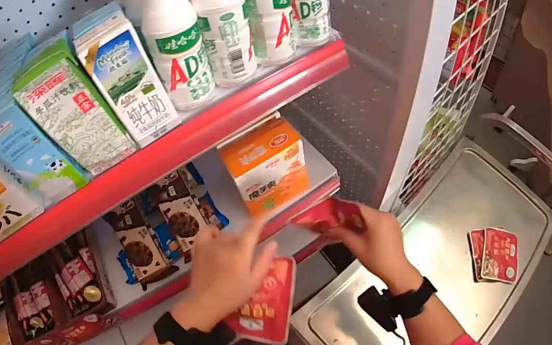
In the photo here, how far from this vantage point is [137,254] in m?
0.508

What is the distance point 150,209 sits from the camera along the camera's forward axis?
1.982 ft

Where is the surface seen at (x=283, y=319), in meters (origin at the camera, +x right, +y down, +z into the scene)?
(0.011, 0.180, 0.359)

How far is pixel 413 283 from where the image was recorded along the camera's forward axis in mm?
352

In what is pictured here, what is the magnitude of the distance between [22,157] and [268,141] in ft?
1.157

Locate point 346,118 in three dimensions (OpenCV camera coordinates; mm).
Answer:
(156, -116, 683)

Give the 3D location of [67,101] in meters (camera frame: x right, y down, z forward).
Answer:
(-0.166, -0.054, 0.211)

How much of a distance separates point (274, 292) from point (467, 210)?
0.610m

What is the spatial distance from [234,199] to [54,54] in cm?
46.1

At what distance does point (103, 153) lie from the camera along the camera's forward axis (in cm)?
26.7

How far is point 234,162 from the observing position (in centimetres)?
48.1

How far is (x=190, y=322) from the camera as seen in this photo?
298 mm

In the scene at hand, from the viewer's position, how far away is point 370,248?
371mm

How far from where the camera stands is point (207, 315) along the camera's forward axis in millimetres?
305

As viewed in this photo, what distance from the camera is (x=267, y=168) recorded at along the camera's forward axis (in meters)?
0.492
